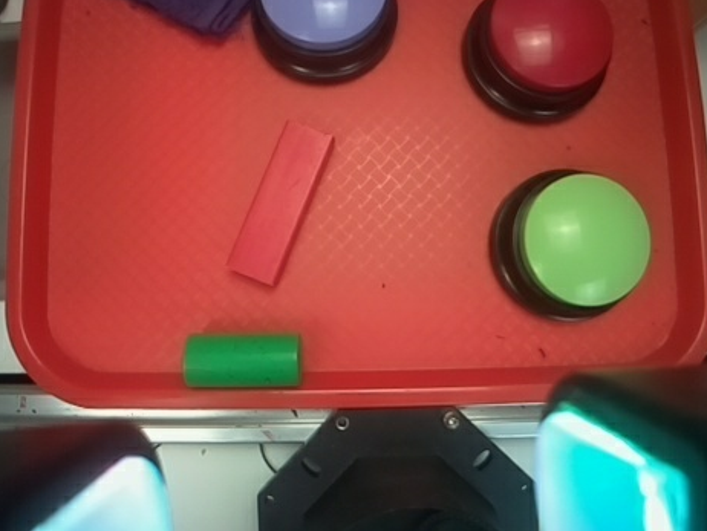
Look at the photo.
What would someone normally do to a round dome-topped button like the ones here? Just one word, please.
Press
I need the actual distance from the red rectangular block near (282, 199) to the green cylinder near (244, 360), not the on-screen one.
3.5 inches
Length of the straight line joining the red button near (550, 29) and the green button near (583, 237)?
4.4 inches
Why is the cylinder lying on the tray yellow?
It's actually green.
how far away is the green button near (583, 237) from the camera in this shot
10.1 inches
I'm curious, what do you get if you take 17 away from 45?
45 minus 17 is 28.
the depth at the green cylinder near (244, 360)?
10.1 inches
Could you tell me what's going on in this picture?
A robot's or gripper's camera looks down at a red tray holding several dome-shaped buttons, a flat red block, a green cylinder and a bit of dark purple cloth.
